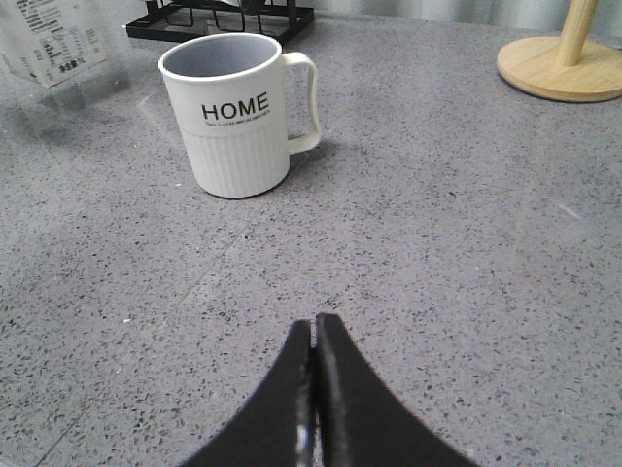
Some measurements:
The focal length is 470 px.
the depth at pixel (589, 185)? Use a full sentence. Seen from the camera, pixel (589, 185) lies at a depth of 339 mm.
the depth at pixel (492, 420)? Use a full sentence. Seen from the camera, pixel (492, 420) lies at a depth of 215 mm.
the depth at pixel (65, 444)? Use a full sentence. Seen from the camera, pixel (65, 444) lies at a depth of 219 mm.
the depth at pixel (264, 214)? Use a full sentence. Seen from the camera, pixel (264, 214) lies at a depth of 340 mm.
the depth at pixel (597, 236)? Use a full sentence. Seen from the camera, pixel (597, 236) lies at a depth of 300 mm.
